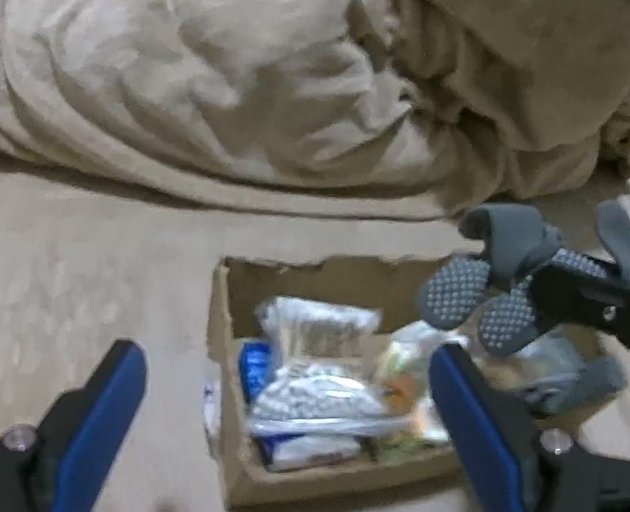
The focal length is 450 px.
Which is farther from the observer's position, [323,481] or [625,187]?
[625,187]

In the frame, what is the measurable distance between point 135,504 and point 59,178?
0.296 meters

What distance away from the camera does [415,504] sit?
22.7 cm

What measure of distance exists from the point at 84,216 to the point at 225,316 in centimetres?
20.0

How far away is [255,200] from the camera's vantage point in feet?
1.255

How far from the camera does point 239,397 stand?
18.2 cm

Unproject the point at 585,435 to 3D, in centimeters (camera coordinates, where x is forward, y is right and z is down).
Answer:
(28.0, 20.8, 13.9)

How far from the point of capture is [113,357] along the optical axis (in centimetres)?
10.3

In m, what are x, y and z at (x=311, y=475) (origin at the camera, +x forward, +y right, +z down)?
(0.163, 0.000, 0.086)

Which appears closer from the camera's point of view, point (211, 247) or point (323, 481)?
point (323, 481)

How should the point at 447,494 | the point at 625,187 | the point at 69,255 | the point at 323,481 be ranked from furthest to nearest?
1. the point at 625,187
2. the point at 69,255
3. the point at 447,494
4. the point at 323,481

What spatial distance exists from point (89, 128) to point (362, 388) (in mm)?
297

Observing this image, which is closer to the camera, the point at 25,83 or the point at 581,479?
the point at 581,479

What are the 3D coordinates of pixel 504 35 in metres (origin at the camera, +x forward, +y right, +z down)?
(0.318, 0.160, -0.179)

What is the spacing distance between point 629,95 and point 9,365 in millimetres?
561

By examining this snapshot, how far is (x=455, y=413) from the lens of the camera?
102 mm

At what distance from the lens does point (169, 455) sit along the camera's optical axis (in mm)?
215

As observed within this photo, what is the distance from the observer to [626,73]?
0.302 metres

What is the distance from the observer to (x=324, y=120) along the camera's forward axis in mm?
354

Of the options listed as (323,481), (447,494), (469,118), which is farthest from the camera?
(469,118)

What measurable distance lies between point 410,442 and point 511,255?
0.107 metres

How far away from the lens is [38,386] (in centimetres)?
22.0

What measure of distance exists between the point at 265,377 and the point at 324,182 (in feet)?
0.686
